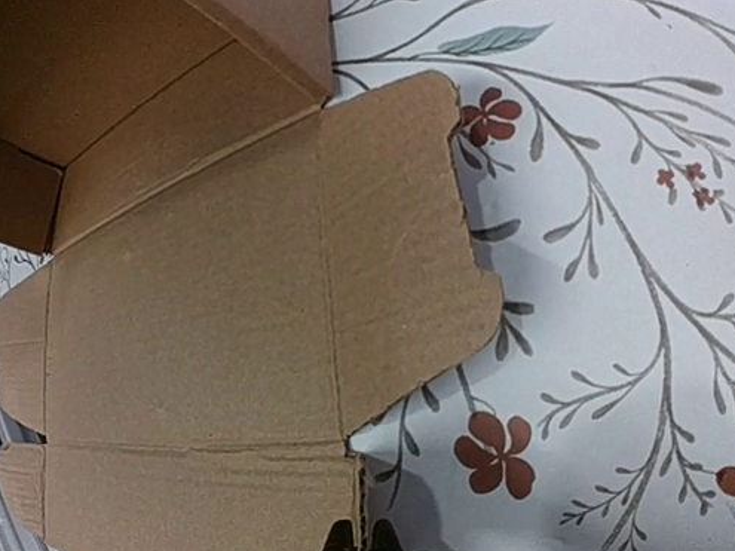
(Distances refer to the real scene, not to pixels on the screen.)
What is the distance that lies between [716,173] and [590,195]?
0.089 ft

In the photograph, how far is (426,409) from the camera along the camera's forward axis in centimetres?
10.5

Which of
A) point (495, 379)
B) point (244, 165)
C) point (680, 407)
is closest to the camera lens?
point (680, 407)

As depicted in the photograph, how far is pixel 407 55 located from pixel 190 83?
0.088 metres

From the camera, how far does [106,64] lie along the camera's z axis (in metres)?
0.160

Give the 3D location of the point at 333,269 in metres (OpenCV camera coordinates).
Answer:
(-0.008, -0.001, 0.122)

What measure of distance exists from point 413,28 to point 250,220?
70 millimetres

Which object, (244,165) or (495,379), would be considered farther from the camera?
(244,165)

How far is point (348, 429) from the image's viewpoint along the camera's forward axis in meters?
0.112

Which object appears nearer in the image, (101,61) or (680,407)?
(680,407)

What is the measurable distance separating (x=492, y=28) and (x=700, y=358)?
9.0cm

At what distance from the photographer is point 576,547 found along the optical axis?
8.2cm

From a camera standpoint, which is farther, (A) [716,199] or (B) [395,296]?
(B) [395,296]

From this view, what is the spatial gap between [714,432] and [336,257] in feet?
0.299

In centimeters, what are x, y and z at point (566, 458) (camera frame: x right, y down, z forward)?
(3.8, 3.5, 8.8)

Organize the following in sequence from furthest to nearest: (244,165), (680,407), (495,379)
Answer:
(244,165) → (495,379) → (680,407)

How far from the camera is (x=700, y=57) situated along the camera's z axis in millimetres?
85

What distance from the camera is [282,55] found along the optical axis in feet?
0.379

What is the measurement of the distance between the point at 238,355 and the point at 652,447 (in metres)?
0.104

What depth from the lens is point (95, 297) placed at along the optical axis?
0.182 m

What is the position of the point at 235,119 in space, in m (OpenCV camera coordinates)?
(-0.042, -0.050, 0.152)

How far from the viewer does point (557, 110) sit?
10.2 cm

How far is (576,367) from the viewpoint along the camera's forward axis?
90 millimetres
